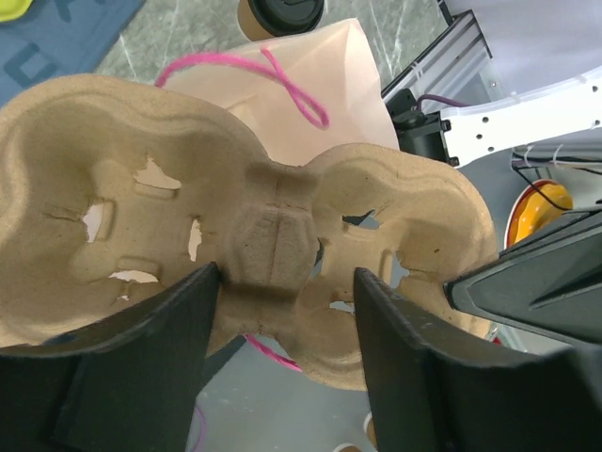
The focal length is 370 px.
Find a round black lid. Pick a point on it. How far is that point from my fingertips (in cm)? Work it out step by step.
Where the fingertips would meet: pixel (285, 272), depth ≈ 14.9 cm
Round black lid: pixel (283, 18), depth ≈ 38.2 cm
Ahead = object depth - fingertip depth = 38.2 - 14.9 = 23.3 cm
Right of the fingertips ≈ -1.1 cm
Down from the fingertips ≈ -23.7 cm
Total distance = √(ahead² + right² + down²) = √(23.3² + (-1.1)² + (-23.7)²) = 33.3 cm
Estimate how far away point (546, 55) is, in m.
0.59
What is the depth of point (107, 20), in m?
0.40
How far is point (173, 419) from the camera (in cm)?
9.7
